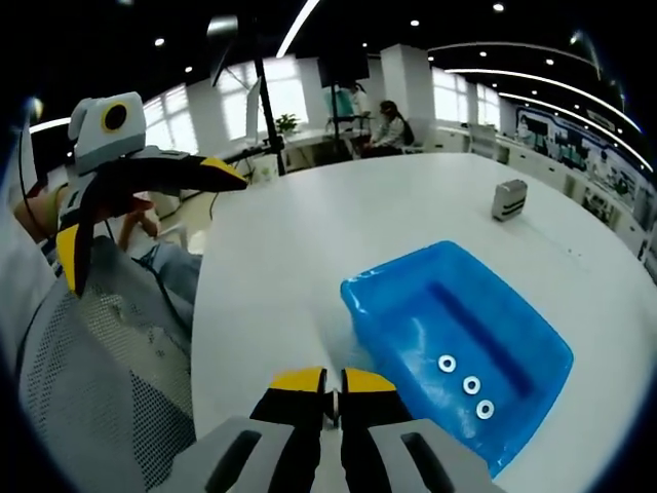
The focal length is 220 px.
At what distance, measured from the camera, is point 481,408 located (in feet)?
0.34

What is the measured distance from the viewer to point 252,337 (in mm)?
190

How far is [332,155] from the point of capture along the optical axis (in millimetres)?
2397

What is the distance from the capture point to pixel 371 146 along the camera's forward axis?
195.6 cm

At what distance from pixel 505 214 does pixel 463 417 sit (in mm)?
347

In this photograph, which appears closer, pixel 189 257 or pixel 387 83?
pixel 189 257

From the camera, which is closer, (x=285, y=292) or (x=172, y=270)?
(x=285, y=292)

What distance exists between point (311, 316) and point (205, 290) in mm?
155

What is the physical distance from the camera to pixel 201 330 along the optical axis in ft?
0.66

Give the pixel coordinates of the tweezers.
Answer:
(331, 407)

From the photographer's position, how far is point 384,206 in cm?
37.5

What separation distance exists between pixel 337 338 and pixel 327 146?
8.687 ft

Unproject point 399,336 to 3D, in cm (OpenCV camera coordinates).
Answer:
(5.8, 6.2, 17.1)

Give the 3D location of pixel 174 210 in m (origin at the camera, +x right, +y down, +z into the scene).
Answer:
(-2.853, -0.975, 3.105)

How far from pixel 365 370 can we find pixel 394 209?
29.0 cm

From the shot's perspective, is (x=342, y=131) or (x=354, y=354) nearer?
(x=354, y=354)

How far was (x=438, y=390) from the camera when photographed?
0.416 ft

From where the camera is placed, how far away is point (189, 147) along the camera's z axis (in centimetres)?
299.3
